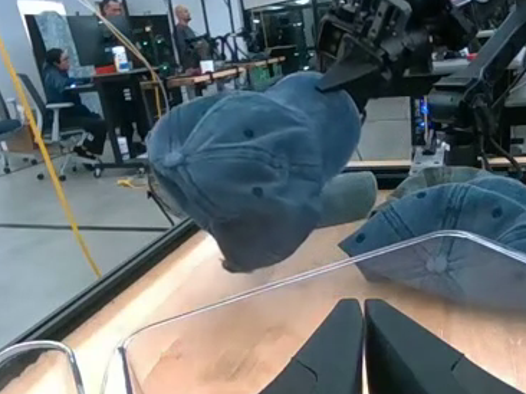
> Seen in this image, does the blue hat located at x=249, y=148 lie left or right of the gripper?
left
> Suppose the gripper extends 20 centimetres forward. Do the fingertips end up beyond the point level with the blue hat? (Y/N)
N
